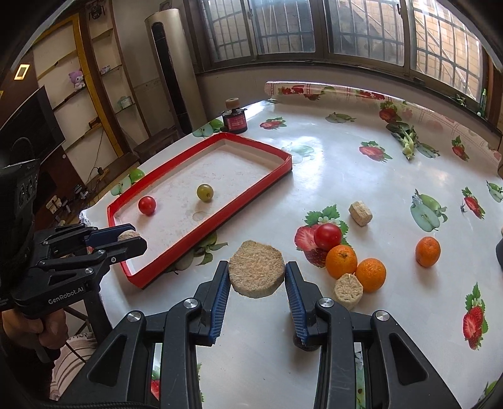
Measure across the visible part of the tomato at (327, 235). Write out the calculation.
Real span ≈ 3.2 cm
Edges: (315, 243), (340, 228)
Apparent span = √((340 - 315)² + (243 - 228)²) = 29 px
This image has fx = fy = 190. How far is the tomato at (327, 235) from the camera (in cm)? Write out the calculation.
Depth = focal length × real span / apparent span = 190 × 3.2 / 29 = 21.0 cm
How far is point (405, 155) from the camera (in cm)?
31.8
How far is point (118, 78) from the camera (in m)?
1.185
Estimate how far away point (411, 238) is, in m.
0.197
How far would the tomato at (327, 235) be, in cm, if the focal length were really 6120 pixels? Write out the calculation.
Depth = focal length × real span / apparent span = 6120 × 3.2 / 29 = 675.3 cm
